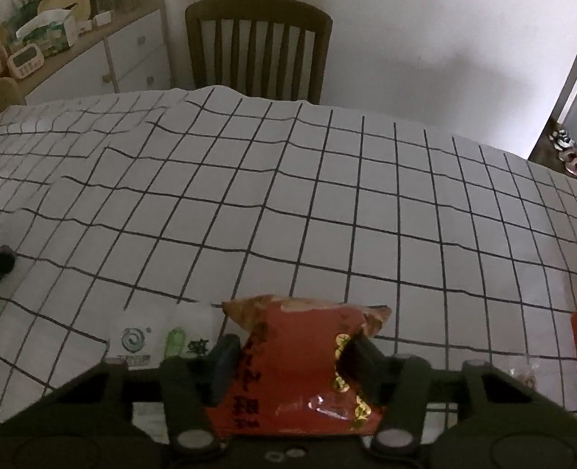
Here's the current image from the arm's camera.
For pixel (319, 84) versus pixel (35, 242), the deeper object is pixel (319, 84).
The range from the camera to pixel (181, 413) is 0.062 m.
Between pixel (445, 68) and pixel (95, 21), the one that comes first in depth is pixel (95, 21).
A straight line from pixel (319, 84) to pixel (181, 413) would be 0.913 m long.
The range from the camera to pixel (243, 99) is 0.402 m.
The estimated distance from pixel (146, 62) to pixel (95, 21) is 0.214 m.
From pixel (243, 99) to pixel (35, 242) it is 0.291 m.
